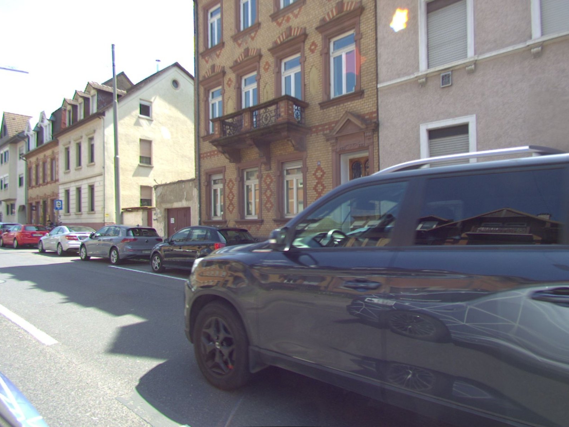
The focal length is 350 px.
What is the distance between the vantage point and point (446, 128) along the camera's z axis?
29.7ft

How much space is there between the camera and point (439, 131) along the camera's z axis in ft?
30.0

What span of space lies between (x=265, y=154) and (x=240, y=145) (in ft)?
3.40

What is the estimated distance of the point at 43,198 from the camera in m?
31.4

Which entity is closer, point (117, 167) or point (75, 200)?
point (117, 167)

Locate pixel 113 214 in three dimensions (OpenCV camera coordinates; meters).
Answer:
(-11.25, 0.07, 23.45)

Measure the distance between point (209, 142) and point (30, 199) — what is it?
92.3 ft

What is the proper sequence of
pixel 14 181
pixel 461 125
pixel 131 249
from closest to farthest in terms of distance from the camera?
pixel 461 125 < pixel 131 249 < pixel 14 181

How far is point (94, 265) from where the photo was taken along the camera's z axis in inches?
523

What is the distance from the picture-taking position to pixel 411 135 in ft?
31.2

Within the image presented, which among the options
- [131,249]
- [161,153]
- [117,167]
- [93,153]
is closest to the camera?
[131,249]

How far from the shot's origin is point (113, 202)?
23544 millimetres

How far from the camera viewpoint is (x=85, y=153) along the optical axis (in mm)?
25107

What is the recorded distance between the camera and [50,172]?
30.2 m

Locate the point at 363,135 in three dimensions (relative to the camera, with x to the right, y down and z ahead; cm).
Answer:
(234, -224, 1047)

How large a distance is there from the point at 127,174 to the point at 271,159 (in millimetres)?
15183

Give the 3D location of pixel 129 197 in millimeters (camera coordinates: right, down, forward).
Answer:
(-10567, -1079, 24260)

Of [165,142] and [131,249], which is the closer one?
[131,249]

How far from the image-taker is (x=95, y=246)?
13679 mm

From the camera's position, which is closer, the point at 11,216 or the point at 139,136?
the point at 139,136

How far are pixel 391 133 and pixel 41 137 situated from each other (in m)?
33.8

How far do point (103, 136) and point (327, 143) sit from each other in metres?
17.8

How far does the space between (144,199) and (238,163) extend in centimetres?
1382
